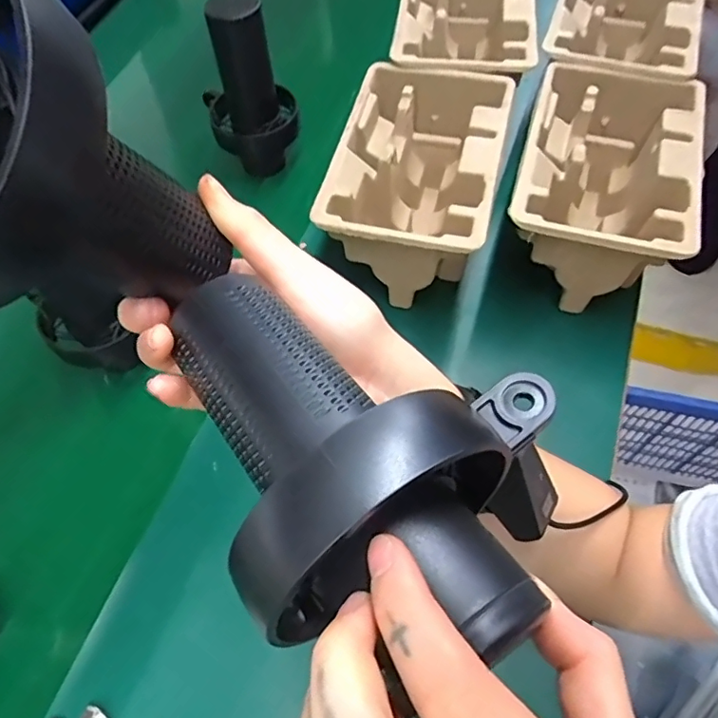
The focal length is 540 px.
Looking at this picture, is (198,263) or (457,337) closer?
(198,263)

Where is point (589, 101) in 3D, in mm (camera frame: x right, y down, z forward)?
(210, -233, 516)

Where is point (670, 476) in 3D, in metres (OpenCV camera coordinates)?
(0.635, 0.241, 1.089)

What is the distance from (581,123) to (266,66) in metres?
0.314

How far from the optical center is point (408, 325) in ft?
1.770

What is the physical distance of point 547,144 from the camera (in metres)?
0.519

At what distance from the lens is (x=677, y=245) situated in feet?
1.384

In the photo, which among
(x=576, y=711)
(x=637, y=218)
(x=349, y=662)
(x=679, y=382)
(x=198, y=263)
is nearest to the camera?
(x=349, y=662)

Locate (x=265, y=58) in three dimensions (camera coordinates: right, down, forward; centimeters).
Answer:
(-9.3, -29.6, 56.1)

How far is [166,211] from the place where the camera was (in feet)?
0.704

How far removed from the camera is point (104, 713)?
1.153 ft

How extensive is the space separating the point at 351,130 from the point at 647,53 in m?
0.334

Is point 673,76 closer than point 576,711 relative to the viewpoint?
No

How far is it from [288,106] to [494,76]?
0.227 m

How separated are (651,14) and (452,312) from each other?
1.386 feet

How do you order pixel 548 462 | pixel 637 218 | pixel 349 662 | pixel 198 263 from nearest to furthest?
pixel 349 662
pixel 198 263
pixel 548 462
pixel 637 218

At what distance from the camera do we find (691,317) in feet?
5.369

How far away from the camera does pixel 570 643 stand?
0.157 metres

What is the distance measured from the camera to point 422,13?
66.9cm

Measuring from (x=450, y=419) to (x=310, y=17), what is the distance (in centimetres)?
161.4

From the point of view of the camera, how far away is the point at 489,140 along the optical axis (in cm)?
49.1

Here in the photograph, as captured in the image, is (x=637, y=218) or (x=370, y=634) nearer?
(x=370, y=634)

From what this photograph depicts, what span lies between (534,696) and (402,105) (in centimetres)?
50.5
